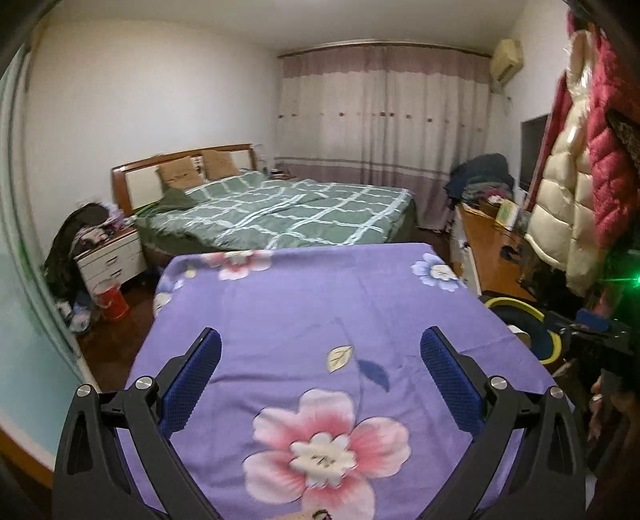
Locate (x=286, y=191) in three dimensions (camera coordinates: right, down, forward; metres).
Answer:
(-0.276, -0.633, 2.090)

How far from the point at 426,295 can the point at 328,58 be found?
370.3 centimetres

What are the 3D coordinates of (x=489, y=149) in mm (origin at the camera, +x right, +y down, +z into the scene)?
(2177, -1444, 2317)

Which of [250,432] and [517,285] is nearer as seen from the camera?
[250,432]

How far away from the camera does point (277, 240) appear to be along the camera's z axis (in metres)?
1.115

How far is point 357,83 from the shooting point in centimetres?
265.5

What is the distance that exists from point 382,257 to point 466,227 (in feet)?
4.090

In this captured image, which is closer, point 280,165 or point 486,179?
point 486,179

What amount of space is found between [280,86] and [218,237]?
324.7cm

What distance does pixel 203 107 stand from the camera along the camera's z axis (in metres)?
2.200

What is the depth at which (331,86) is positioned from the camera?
2.806 m

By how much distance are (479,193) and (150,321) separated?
297.0 centimetres

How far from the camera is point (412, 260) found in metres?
0.554

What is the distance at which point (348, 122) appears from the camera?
116.34 inches

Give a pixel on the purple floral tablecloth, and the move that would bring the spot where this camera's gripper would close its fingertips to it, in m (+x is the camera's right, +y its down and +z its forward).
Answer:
(304, 304), offset (-0.023, 0.037, 0.298)

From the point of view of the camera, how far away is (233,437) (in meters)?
0.205

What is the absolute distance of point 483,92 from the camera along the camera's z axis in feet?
6.571

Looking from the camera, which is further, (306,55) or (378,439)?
(306,55)
